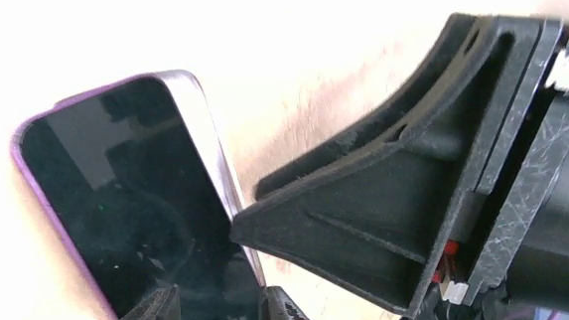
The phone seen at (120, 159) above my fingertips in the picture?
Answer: Yes.
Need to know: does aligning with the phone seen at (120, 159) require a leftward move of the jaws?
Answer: yes
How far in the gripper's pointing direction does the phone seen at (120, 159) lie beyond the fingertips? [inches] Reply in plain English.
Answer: Depth-wise, along the approach, the phone seen at (120, 159) lies in front of the fingers by 2.0 inches.
